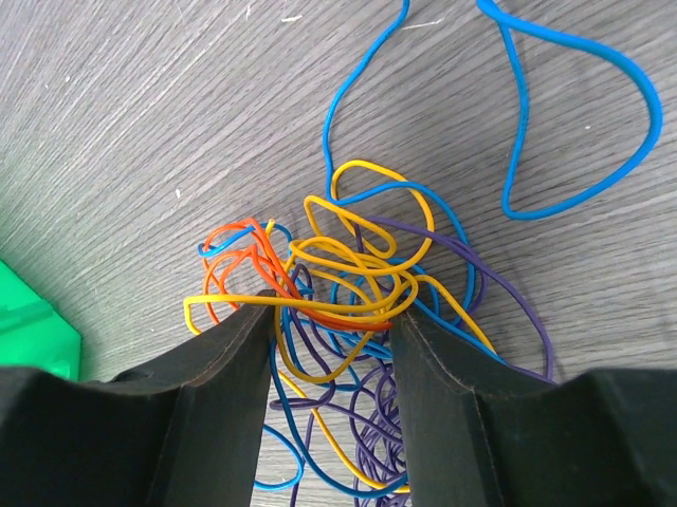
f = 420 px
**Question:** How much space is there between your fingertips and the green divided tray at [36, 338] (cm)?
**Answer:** 22.9

